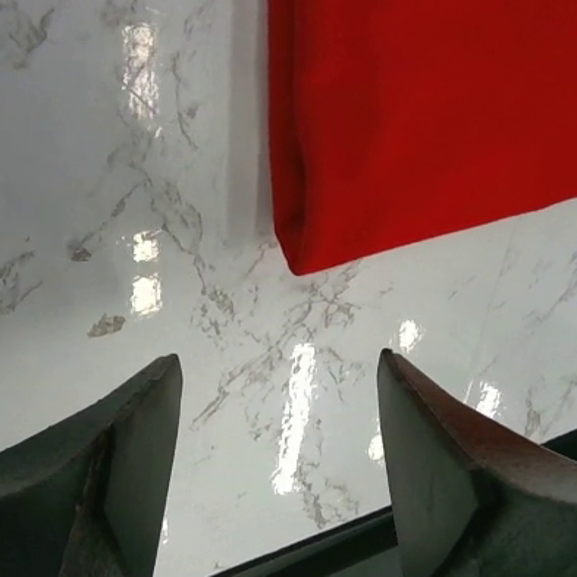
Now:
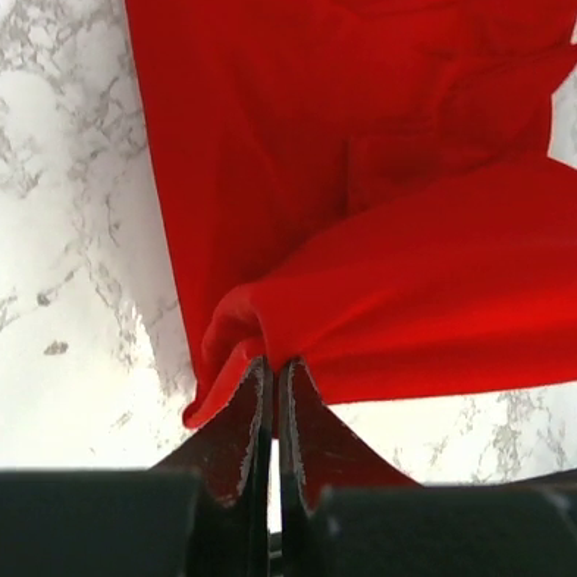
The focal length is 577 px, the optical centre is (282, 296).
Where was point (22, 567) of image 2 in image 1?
on the gripper
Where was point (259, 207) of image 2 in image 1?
[421, 66]
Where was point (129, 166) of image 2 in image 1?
out of view
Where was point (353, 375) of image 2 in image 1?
moved
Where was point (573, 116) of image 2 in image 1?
out of view
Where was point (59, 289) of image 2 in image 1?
[103, 232]
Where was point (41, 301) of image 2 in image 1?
[76, 255]
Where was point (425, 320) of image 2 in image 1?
out of view
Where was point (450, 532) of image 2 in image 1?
on the gripper
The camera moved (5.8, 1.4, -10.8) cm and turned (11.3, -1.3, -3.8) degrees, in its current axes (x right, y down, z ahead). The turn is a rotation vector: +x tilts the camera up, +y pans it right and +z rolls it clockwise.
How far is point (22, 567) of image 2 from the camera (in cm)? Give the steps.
Same point in image 1: it moves with the camera, so can't triangulate
Depth by eye ≈ 3.0 cm
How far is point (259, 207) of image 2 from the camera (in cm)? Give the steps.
Same point in image 1: (421, 66)
Lens distortion: small
With the camera's turn undone = (421, 66) rotated by (-11.3, 1.3, 3.8) degrees = (438, 198)
Shift in x = 438 - 259 = 179 px
Pixels from centre = 438 - 282 = 156 px
Depth = (focal length × move right - pixels from centre × move ahead) / shift = (577 × 5.8 - 156 × (-10.8)) / 179 = (3346.6 - (-1684.8)) / 179 = 5031.4 / 179 = 28.1 cm
